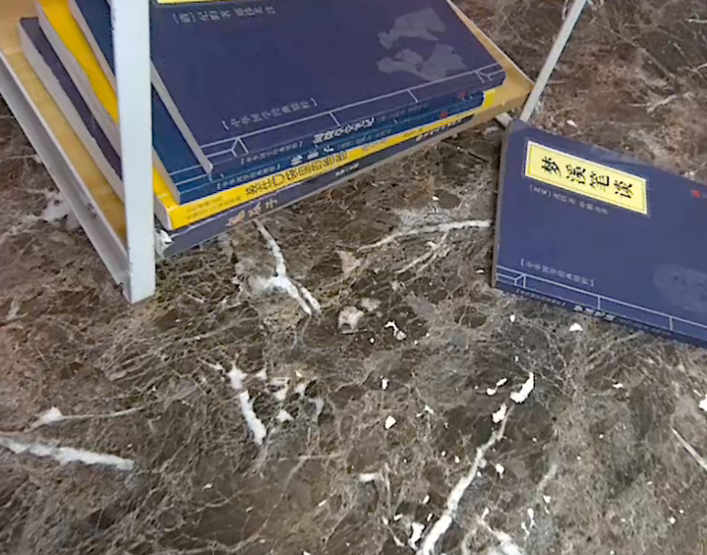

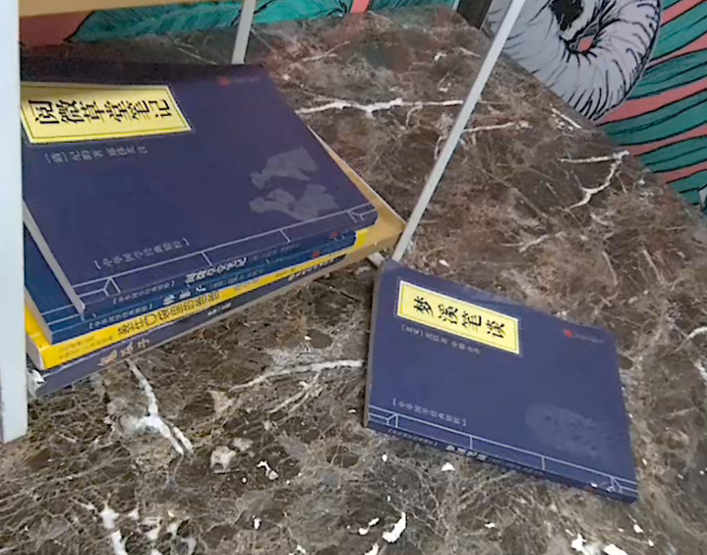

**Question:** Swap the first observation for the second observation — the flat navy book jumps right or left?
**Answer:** Left.

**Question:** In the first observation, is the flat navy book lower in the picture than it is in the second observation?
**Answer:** No.

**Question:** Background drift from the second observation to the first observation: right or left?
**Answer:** Right.

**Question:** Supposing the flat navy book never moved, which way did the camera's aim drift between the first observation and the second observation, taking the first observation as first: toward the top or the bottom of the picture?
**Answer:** The top.

